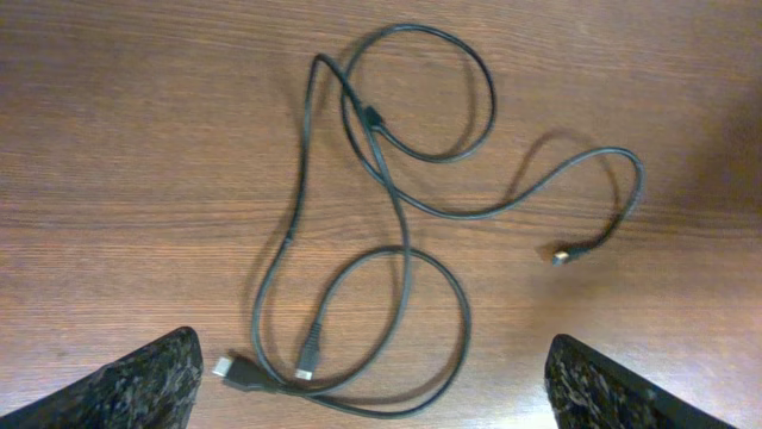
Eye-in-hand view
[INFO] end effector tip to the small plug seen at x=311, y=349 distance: 25 cm
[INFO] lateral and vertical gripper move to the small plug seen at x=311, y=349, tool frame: 6 cm left, 17 cm down
